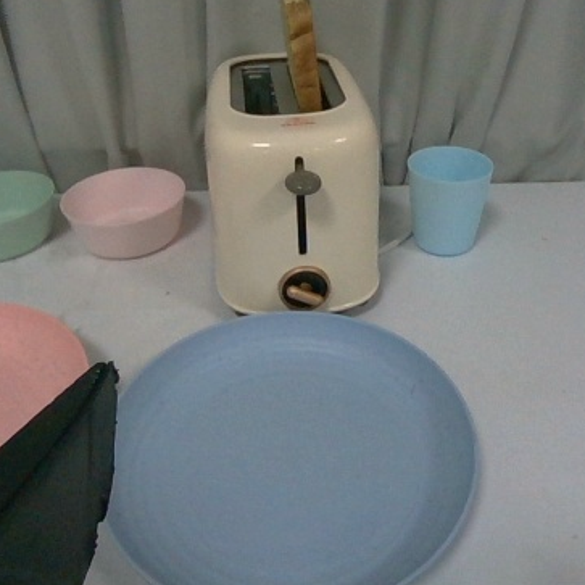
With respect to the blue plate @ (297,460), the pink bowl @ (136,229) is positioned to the left in the frame.
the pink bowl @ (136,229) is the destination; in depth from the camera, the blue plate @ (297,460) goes farther
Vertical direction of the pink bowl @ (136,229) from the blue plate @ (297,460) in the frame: up
